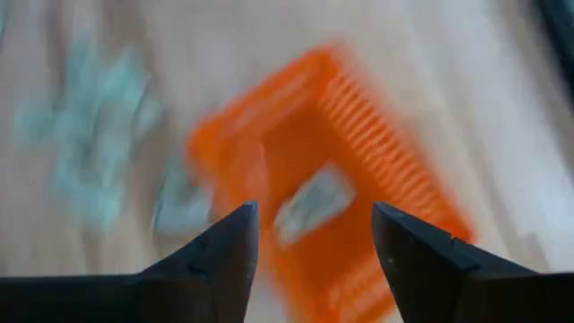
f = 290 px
Prompt: How far is the bin at (359, 152) beyond where the jaws currently end, along the gripper axis?
Response: 4.6 in.

Prompt: quick check: the bin at (359, 152) left or right of the tool tip
Response: Right.

